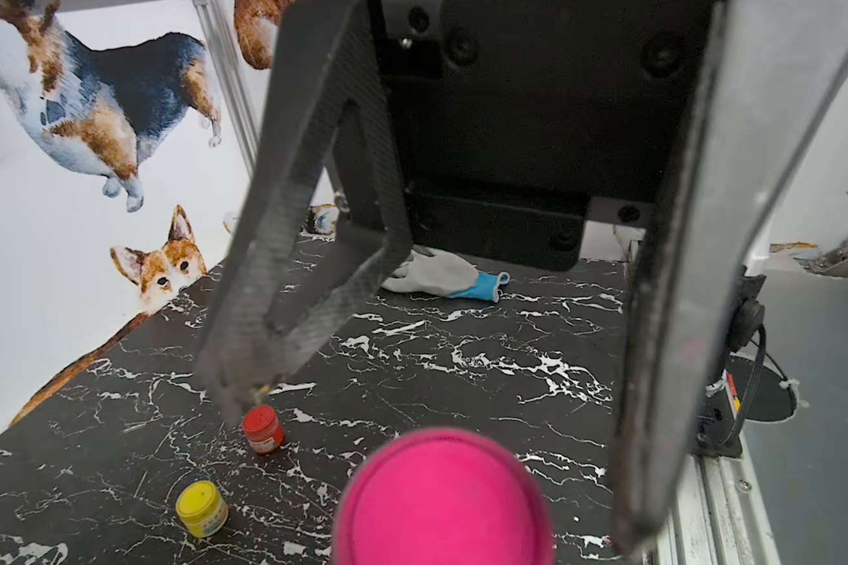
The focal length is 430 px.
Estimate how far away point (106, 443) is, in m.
0.477
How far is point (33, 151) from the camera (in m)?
0.550
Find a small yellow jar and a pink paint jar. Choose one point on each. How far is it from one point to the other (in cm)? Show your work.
Small yellow jar: pixel (199, 503), depth: about 37.7 cm
Pink paint jar: pixel (456, 505), depth: about 6.7 cm
Offset across the image: about 25.7 cm
Depth offset = 37.7 - 6.7 = 31.0 cm
Distance = sqrt(offset across the image^2 + depth offset^2) = sqrt(25.7^2 + 31.0^2) = 40.3 cm
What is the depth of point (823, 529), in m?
0.361
